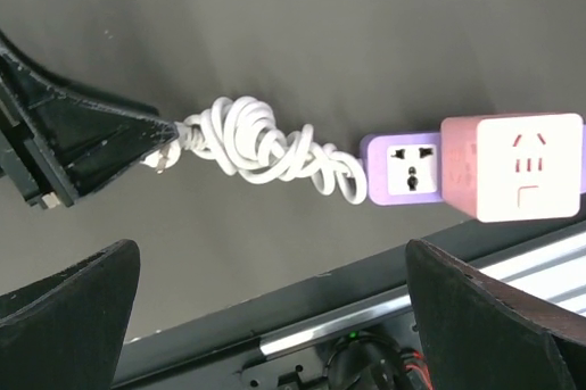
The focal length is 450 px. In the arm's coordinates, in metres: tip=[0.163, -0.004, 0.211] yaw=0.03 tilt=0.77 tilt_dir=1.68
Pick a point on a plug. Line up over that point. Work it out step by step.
Plug: at (402, 163)
Where the gripper would land: (295, 184)
Gap right in the picture: about 0.077 m
Gap up in the picture: about 0.020 m
Picture right, in the arm's axes = (cos(yaw), sin(yaw)) = (cos(0.03), sin(0.03)) = (1.000, 0.030)
Picture up, in the arm's axes = (-sin(yaw), cos(yaw)) = (-0.030, 1.000)
Move = gap right * picture right + gap up * picture up = 0.077 * (1.000, 0.030) + 0.020 * (-0.030, 1.000) = (0.076, 0.022) m
New position = tip + move = (0.163, -0.004) + (0.076, 0.022) = (0.239, 0.018) m
Length of the move = sqrt(0.076^2 + 0.022^2) = 0.079 m
Already lined up (within 0.02 m)? 0.079 >= 0.02, so no
